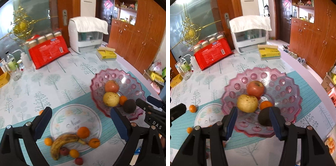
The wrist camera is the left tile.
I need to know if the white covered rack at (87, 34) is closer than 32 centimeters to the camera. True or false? False
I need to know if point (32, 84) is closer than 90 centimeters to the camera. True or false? True
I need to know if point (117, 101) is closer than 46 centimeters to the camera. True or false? True
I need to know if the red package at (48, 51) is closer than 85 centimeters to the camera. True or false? True
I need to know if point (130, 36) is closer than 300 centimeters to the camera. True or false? True
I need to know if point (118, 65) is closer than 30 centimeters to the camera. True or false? False
